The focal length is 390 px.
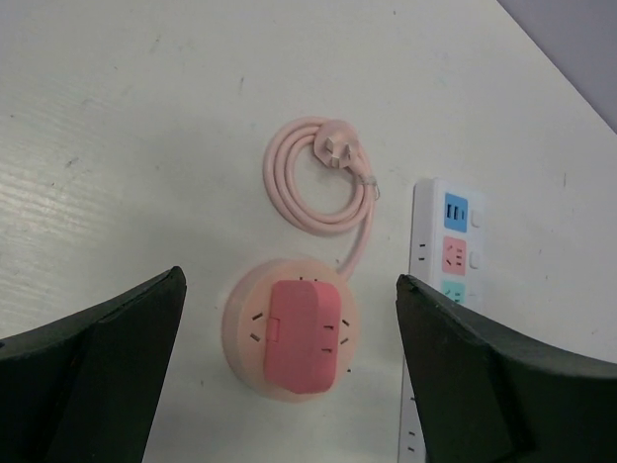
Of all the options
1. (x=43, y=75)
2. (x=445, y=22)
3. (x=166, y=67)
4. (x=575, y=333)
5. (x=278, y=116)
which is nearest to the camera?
(x=43, y=75)

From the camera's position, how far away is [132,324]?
10.6 cm

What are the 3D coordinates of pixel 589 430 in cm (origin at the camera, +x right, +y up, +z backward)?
(3.9, -2.7, -5.3)

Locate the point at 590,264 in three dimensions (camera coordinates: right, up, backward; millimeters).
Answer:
(429, -50, -585)

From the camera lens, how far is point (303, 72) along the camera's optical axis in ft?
1.085

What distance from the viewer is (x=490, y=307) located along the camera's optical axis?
0.441 m

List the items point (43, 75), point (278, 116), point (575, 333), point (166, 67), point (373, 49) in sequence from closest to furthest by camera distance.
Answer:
point (43, 75) < point (166, 67) < point (278, 116) < point (373, 49) < point (575, 333)

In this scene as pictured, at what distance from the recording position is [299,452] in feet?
0.964

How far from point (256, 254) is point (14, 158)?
6.28 inches

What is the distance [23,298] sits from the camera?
21.2 centimetres

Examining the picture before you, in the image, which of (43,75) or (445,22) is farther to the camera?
(445,22)

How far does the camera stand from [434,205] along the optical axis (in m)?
0.362

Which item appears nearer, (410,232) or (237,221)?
(237,221)

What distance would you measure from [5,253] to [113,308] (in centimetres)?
15.8

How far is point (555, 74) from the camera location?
581mm

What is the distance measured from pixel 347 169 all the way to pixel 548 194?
35.4 cm

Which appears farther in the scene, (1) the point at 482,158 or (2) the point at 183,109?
(1) the point at 482,158

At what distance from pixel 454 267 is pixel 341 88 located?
0.644ft

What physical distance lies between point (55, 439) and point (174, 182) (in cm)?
20.7

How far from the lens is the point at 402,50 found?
402 mm

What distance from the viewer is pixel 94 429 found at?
8.8cm

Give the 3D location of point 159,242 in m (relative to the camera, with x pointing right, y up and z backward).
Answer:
(-0.098, -0.008, -0.254)

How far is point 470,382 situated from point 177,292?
103 mm
